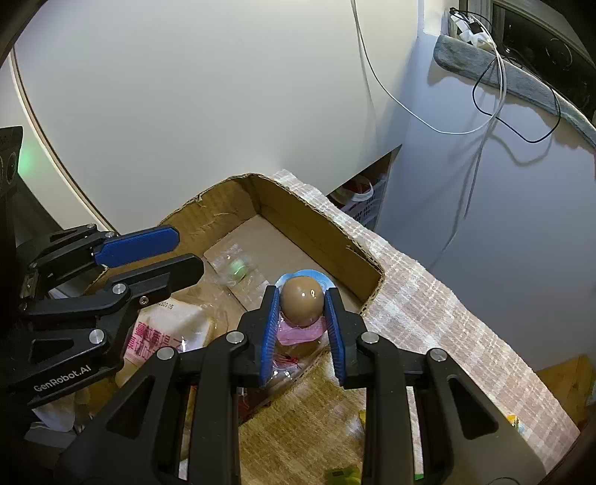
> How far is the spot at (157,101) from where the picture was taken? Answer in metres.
0.15
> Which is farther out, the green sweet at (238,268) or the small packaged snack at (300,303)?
green sweet
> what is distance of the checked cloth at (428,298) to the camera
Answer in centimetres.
18
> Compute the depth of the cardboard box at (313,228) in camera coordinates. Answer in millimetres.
186
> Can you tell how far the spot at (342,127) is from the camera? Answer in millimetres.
354
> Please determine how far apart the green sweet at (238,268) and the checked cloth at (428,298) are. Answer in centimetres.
18
